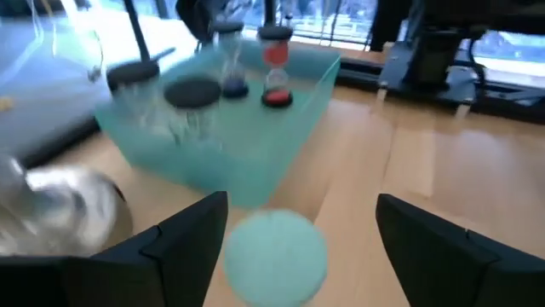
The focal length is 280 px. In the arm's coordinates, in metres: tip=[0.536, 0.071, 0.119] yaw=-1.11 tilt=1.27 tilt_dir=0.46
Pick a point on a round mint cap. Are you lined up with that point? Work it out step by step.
Round mint cap: at (274, 255)
Where the gripper would land, going straight down: (297, 235)
Error right in the image ≈ -0.009 m
Error up in the image ≈ -0.010 m
Image right, in the arm's axes = (cos(yaw), sin(yaw)) = (cos(-1.11), sin(-1.11)) = (0.445, -0.896)
Image up, in the arm's axes = (-sin(yaw), cos(yaw)) = (0.896, 0.445)
Move = error right × image right + error up × image up = -0.009 × (0.445, -0.896) + (-0.010) × (0.896, 0.445) = (-0.013, 0.004) m
Target = tip + move = (0.536, 0.071) + (-0.013, 0.004) = (0.523, 0.075) m
Length of the move = √((-0.013)² + 0.004²) = 0.014 m
Lined up (within 0.02 m)? 0.014 < 0.02, so yes
